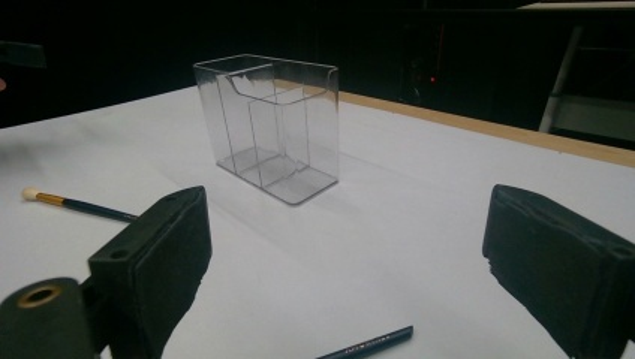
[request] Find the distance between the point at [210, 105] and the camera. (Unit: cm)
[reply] roughly 29.5 centimeters
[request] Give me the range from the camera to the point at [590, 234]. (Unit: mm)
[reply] roughly 64 millimeters
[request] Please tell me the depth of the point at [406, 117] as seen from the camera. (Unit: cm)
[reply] roughly 44.0 centimeters
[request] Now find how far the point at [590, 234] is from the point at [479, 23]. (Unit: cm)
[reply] roughly 115.6 centimeters
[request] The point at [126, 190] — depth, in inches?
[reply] roughly 12.0 inches
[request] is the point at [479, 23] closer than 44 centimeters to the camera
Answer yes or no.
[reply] no
